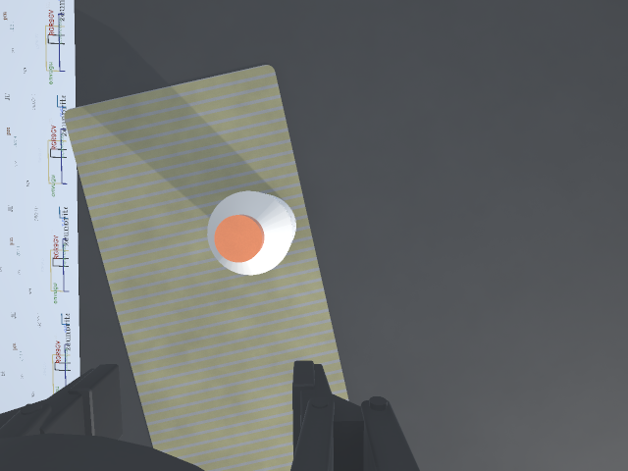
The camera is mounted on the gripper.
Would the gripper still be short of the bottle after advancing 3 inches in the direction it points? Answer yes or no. Yes.
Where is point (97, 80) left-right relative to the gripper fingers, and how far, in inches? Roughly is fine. I'd say 7 inches left.
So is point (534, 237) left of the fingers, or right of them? My answer: right.
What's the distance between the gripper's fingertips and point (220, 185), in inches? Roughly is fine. It's 11 inches.
